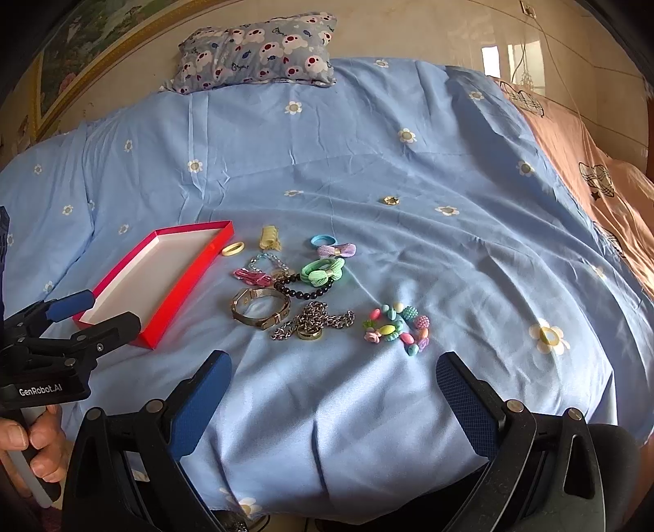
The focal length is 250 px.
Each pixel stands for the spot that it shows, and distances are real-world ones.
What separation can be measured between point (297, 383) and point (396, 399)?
0.08 m

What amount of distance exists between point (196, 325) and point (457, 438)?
269 mm

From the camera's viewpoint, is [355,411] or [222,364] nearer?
[222,364]

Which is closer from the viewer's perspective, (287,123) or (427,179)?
(427,179)

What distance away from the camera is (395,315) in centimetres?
21.4

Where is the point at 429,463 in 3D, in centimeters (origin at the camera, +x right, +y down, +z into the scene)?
(6.9, 13.2, 12.0)

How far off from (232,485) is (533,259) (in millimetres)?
405

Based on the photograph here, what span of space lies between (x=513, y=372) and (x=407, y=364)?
0.309ft

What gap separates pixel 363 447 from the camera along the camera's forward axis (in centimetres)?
13.8

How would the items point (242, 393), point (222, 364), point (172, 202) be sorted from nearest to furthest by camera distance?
1. point (222, 364)
2. point (242, 393)
3. point (172, 202)

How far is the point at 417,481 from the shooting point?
0.11 m

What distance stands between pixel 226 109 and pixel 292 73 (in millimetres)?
221

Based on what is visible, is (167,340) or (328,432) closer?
(328,432)

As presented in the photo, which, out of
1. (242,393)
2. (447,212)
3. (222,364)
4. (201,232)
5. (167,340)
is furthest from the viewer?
(201,232)

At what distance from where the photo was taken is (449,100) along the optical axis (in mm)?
583

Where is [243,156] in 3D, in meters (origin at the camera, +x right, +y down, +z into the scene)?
(-0.234, -0.308, 0.631)

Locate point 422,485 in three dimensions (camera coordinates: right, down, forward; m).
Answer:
(0.063, 0.144, 0.110)

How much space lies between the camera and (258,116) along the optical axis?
616 millimetres

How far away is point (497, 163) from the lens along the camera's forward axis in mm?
487

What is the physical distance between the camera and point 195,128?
0.60 meters

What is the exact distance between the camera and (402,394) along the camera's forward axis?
16.2cm

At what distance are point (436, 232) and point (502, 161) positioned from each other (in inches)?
14.87

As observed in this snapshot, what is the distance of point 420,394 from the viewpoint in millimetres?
160
